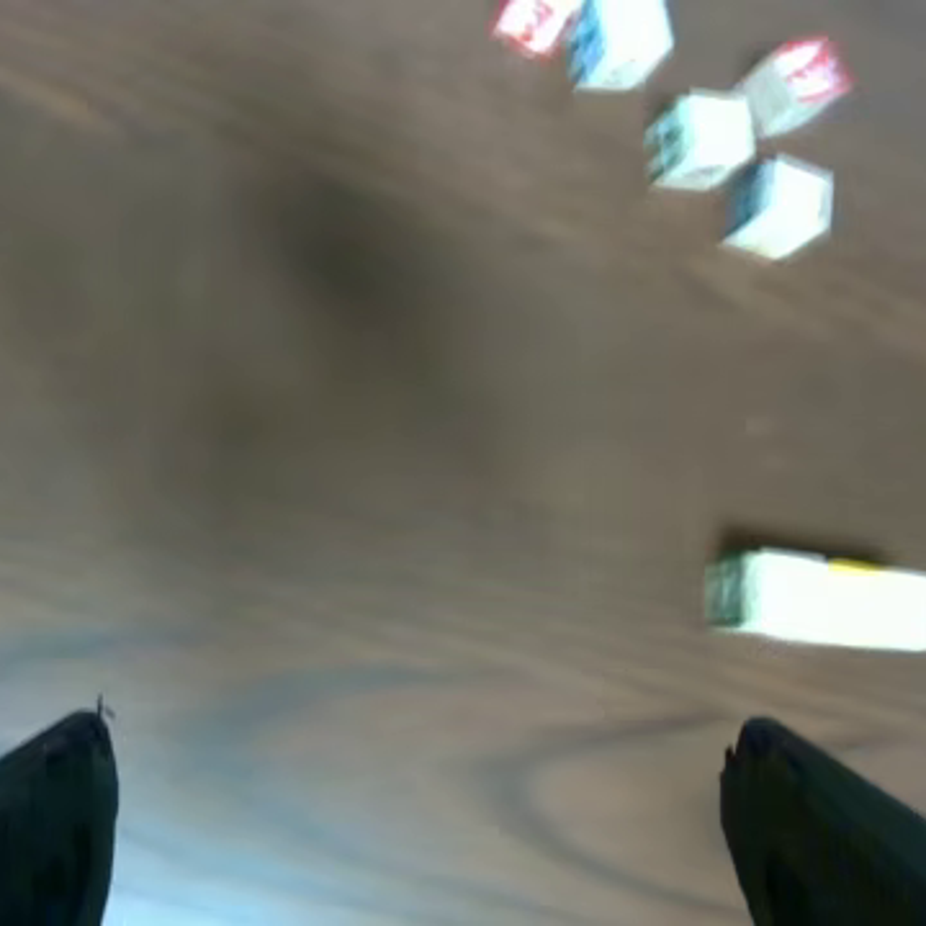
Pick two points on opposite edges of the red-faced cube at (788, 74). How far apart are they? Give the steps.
Physical span: about 3.3 cm
Opposite edges: (777, 51), (809, 116)
Span in pixels = sqrt((809 - 777)^2 + (116 - 51)^2) = 72 px
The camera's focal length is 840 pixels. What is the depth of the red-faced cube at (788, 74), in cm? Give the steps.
Distance = focal length * physical span / span in pixels = 840 * 3.3 / 72 = 38.5 cm
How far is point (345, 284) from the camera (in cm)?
34.0
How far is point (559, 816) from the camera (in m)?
0.317
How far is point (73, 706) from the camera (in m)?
0.283
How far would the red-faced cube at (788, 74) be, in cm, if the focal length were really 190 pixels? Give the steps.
Distance = focal length * physical span / span in pixels = 190 * 3.3 / 72 = 8.7 cm
